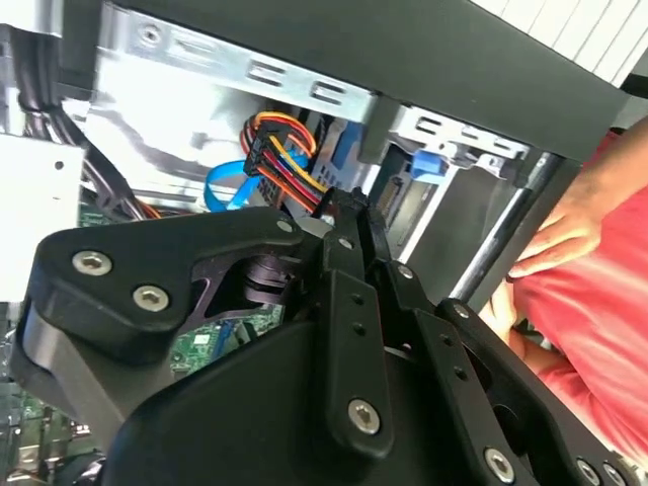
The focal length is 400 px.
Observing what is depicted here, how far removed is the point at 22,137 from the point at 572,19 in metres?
0.445

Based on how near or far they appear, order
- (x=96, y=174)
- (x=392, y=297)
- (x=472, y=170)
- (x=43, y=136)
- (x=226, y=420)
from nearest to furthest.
(x=226, y=420), (x=392, y=297), (x=43, y=136), (x=96, y=174), (x=472, y=170)

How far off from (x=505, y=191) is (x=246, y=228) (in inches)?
6.57

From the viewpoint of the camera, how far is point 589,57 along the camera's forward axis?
1.325ft

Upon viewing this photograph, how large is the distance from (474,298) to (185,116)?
0.745 ft

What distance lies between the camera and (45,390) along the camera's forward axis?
0.073 metres

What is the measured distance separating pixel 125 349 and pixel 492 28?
0.150 m

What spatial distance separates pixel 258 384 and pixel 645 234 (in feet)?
2.274

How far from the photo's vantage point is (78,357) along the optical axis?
2.52 inches

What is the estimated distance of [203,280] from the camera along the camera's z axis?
0.094 metres

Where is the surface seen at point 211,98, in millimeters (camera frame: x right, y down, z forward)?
(-78, -101, 283)

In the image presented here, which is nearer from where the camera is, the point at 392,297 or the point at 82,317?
the point at 82,317

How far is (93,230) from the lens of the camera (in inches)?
3.02

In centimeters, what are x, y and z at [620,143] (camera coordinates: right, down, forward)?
(39.7, -13.1, 52.9)

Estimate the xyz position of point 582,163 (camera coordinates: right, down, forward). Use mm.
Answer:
(133, -40, 202)

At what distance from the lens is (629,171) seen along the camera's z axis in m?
0.504

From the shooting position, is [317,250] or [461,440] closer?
[461,440]

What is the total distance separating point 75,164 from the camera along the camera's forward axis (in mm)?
120

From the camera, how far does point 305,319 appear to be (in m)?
0.092

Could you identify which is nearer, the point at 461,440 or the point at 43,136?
the point at 461,440

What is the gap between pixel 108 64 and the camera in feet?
0.806

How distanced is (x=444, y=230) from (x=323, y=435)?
227mm

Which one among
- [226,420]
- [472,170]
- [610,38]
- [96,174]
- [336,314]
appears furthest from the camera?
[610,38]
